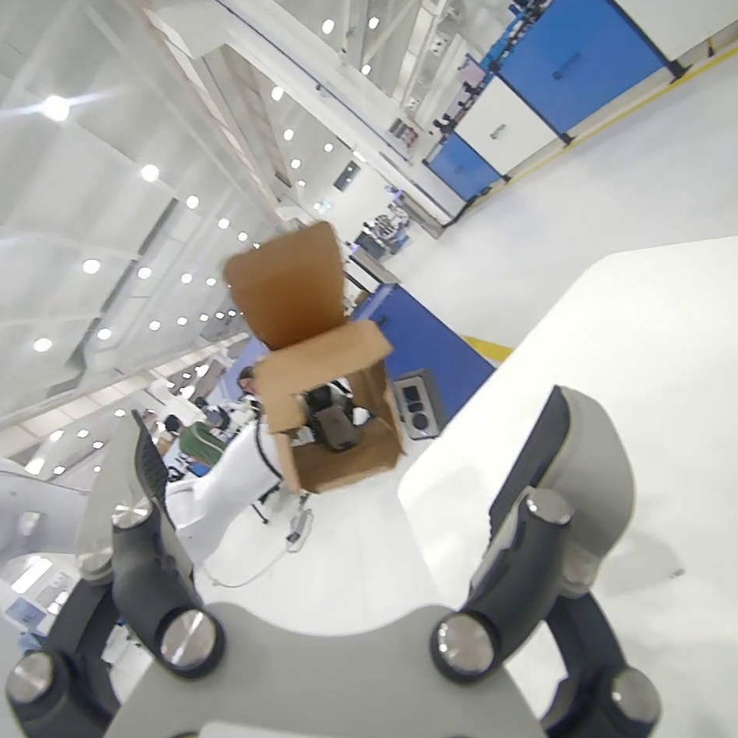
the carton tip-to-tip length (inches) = 6.5
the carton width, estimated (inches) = 3.2
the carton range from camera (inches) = 9.3
